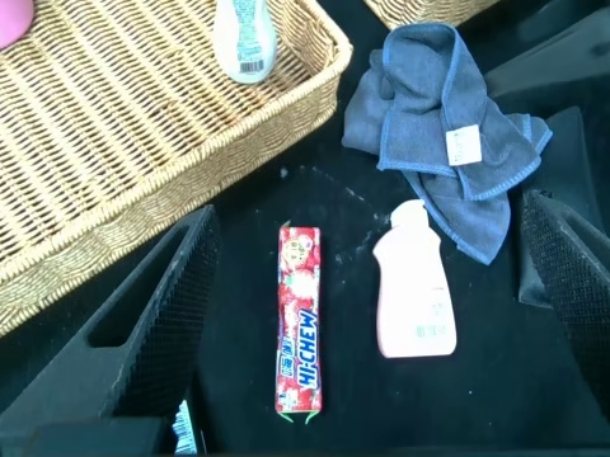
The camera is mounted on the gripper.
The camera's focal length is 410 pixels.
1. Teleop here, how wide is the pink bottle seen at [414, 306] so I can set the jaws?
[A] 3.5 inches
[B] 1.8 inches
[B] 1.8 inches
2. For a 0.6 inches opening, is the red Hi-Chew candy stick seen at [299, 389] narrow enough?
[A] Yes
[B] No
[B] No
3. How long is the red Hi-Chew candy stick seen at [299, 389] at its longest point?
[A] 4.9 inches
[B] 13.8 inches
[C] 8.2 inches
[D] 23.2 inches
[A] 4.9 inches
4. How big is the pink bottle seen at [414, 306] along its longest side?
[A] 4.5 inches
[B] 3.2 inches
[A] 4.5 inches
